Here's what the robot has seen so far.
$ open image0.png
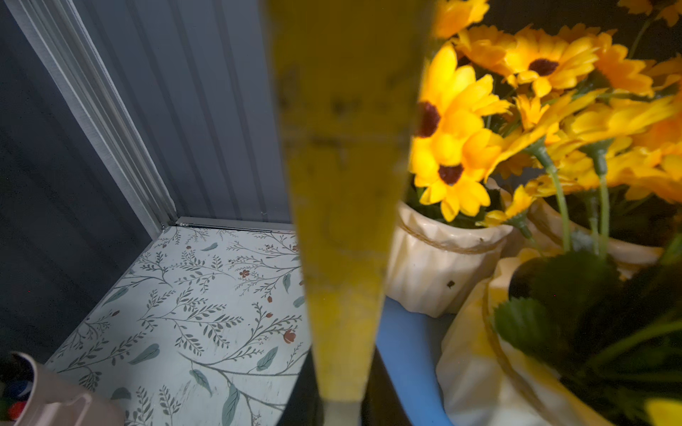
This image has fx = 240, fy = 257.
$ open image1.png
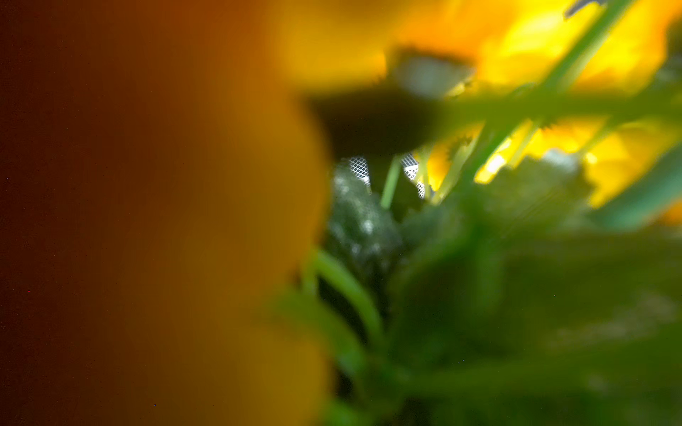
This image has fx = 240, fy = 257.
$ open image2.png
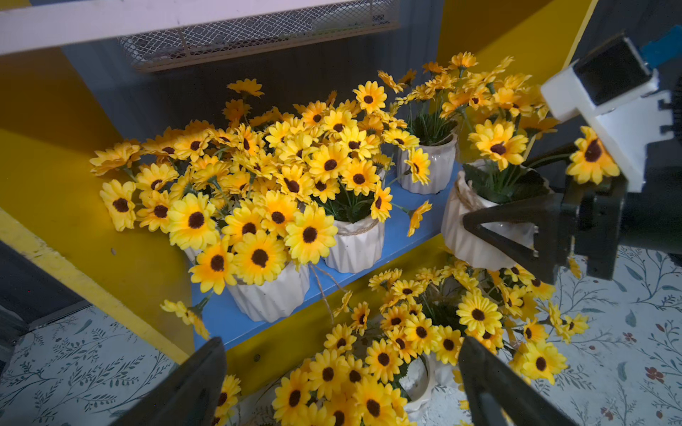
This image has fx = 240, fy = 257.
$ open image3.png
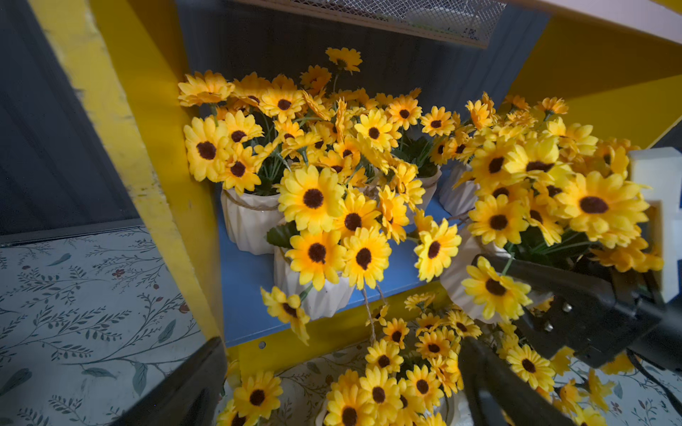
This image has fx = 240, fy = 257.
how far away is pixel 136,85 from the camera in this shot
Approx. 9 cm
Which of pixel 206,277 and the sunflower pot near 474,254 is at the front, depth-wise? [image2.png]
Pixel 206,277
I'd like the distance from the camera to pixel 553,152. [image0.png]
Approx. 11 cm
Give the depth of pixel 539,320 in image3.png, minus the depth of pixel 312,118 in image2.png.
-12 cm
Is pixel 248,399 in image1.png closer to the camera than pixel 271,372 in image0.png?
Yes
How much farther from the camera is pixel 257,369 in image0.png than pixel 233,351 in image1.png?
24 cm
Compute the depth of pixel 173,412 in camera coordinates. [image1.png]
Approx. 6 cm
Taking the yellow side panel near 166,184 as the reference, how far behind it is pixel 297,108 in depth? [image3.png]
Approx. 10 cm
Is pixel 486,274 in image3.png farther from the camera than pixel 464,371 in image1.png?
Yes
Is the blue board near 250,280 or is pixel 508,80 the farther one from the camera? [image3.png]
Pixel 508,80
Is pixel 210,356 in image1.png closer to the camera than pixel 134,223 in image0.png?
Yes
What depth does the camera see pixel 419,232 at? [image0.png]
Approx. 15 cm
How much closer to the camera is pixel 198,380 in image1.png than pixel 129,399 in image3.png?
22 cm
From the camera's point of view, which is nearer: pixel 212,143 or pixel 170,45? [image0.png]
Pixel 170,45
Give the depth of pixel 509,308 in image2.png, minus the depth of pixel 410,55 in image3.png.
-20 cm
